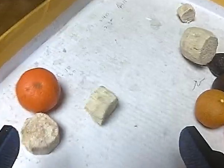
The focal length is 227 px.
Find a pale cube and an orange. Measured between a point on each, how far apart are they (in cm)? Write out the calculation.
Pale cube: at (101, 104), depth ≈ 16.4 cm
Orange: at (38, 89), depth ≈ 15.5 cm
Gap in the image plane ≈ 4.6 cm
Depth gap = 16.4 − 15.5 = 0.9 cm
Total distance = √(gap in the image plane² + depth gap²) = √(4.6² + 0.9²) = 4.7 cm
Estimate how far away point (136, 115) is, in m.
0.172
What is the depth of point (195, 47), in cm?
18.5
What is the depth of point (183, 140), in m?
0.104
